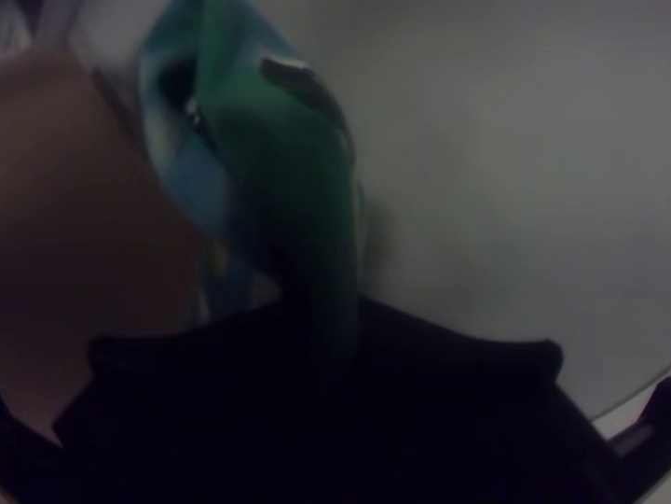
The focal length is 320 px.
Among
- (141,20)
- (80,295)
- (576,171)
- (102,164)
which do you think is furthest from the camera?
(141,20)

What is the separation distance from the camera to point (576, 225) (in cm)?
39.1

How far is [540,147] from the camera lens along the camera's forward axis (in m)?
0.369

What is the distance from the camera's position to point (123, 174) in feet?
1.407

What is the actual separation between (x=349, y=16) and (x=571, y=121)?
364 mm

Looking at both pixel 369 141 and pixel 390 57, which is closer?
pixel 390 57

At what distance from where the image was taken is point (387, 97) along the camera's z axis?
1.379 feet

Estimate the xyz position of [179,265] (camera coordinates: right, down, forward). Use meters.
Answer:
(-0.225, 0.024, 0.425)

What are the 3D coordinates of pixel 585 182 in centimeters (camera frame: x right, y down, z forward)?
(37.4, -8.9, 36.0)

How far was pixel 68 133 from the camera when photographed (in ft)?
1.225

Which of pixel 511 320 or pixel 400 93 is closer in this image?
pixel 400 93

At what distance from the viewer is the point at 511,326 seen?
0.501 meters

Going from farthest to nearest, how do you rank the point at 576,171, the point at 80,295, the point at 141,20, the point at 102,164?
the point at 141,20
the point at 102,164
the point at 576,171
the point at 80,295

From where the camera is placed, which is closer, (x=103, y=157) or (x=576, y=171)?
(x=576, y=171)

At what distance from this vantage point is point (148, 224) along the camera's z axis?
421 millimetres

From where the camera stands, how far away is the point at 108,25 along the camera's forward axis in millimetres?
531

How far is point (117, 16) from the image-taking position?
510 mm

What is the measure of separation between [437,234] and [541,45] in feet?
1.099

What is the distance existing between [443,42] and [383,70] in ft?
0.324

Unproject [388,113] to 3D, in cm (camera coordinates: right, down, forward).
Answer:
(7.8, -19.9, 43.0)

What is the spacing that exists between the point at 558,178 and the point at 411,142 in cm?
23.3

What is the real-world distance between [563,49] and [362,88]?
1.039 feet
